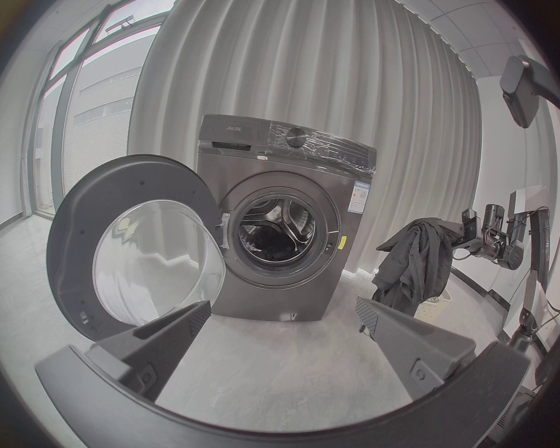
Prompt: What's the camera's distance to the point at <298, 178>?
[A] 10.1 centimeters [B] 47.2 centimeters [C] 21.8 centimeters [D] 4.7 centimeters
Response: B

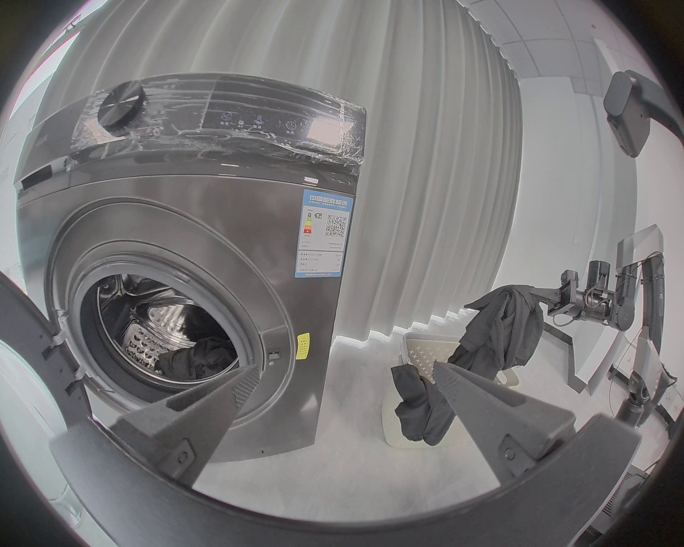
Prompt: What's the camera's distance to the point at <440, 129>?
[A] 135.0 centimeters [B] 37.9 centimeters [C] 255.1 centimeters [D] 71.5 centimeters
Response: D

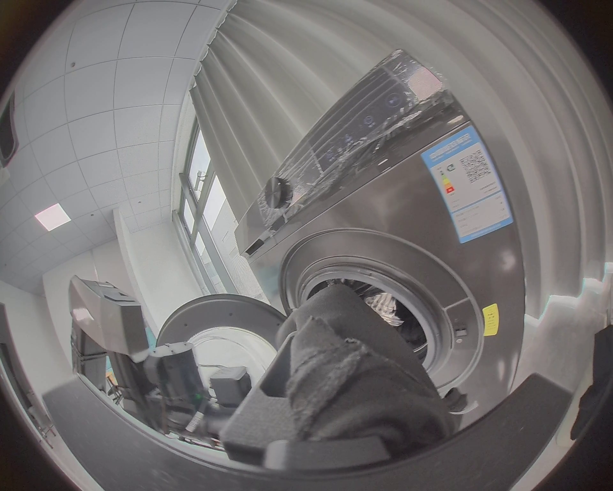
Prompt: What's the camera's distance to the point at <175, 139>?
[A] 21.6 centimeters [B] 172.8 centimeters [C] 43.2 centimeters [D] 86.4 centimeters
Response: B

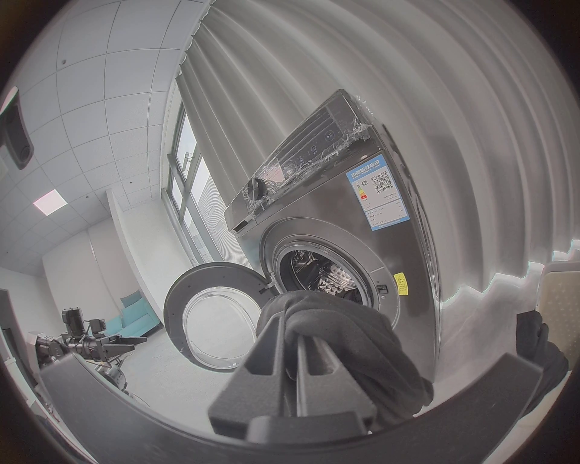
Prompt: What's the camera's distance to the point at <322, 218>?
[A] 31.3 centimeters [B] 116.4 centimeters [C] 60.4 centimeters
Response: A

